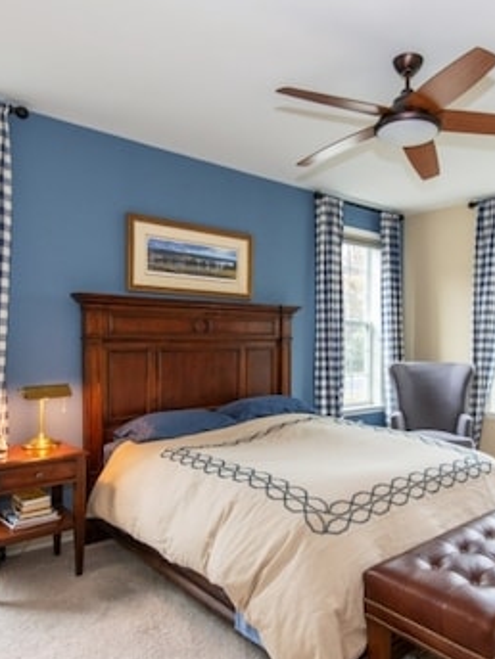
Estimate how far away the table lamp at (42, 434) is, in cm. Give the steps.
Edge pixels: (47, 383), (47, 450)
Physical size ≈ 36.8 cm
Size in pixels = 450 - 383 = 67 px
Focal length ≈ 540 px
Distance from the camera = focal length × physical size / size in pixels = 540 × 36.8 / 67 = 296.6 cm
